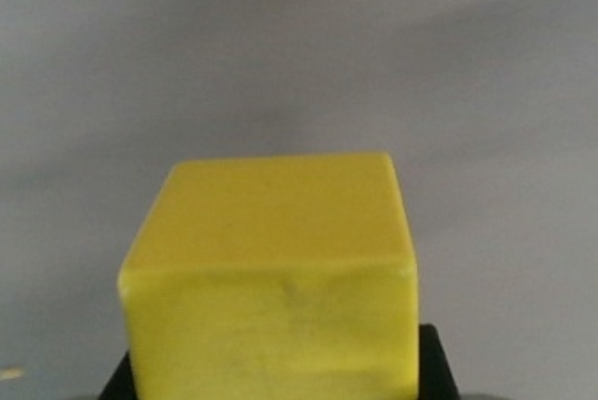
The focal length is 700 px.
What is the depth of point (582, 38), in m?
0.215
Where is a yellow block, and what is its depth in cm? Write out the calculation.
Position in the image: (269, 289)
Edges: (129, 331), (415, 320)
Size in the image = √((415 − 129)² + (331 − 320)²) = 286 px
True size ≈ 4.9 cm
Depth = focal length × true size ÷ size in the image = 700 × 4.9 ÷ 286 = 12.0 cm
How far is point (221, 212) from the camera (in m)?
0.133
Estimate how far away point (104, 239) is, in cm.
24.7
